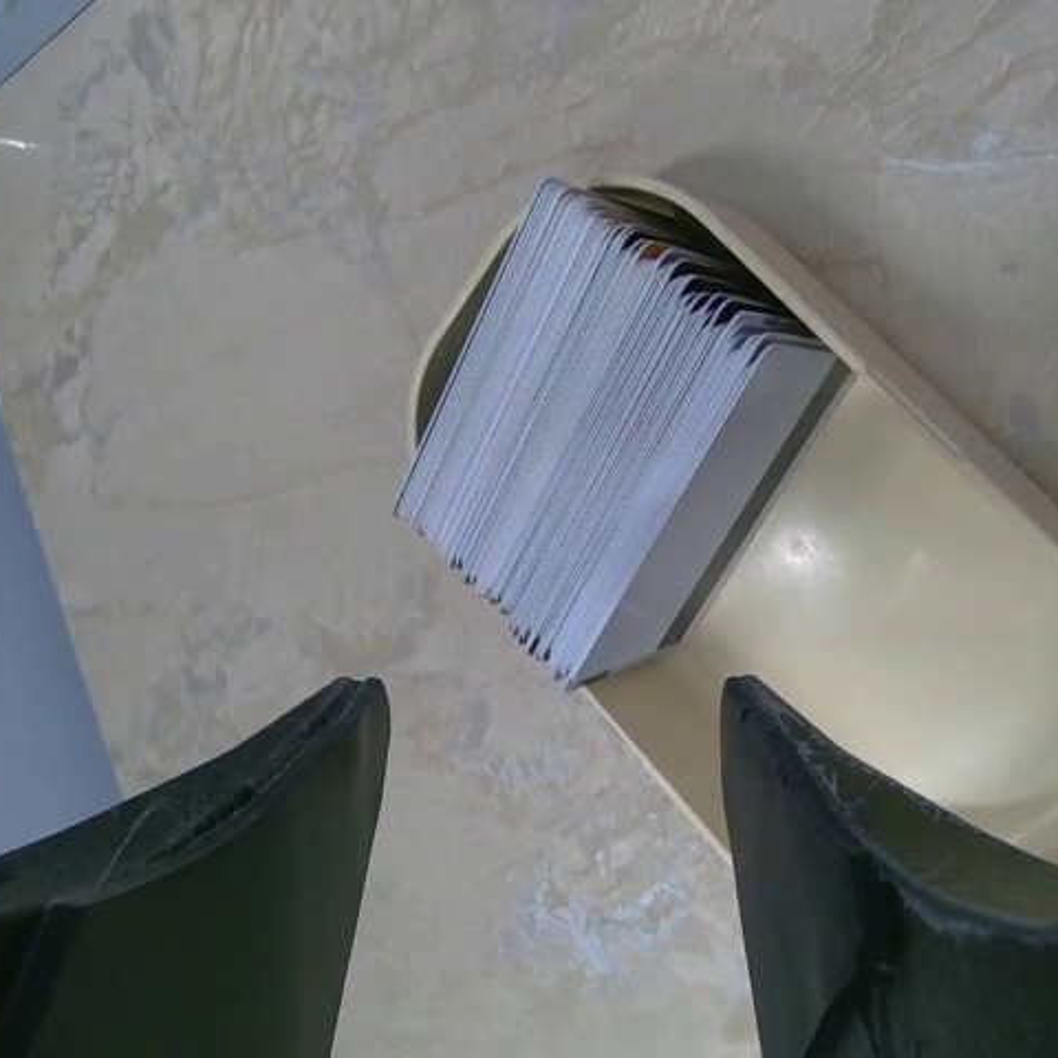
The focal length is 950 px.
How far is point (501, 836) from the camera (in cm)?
30.6
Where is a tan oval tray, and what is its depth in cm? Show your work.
Pixel: (920, 605)
Endpoints: (654, 771), (976, 432)
Size in the image = sqrt((976 - 654)**2 + (771 - 432)**2) = 468 px
Physical size ~ 10.4 cm
Depth = focal length * physical size / size in the image = 950 * 10.4 / 468 = 21.1 cm
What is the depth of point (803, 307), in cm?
18.4
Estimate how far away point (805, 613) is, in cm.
23.8
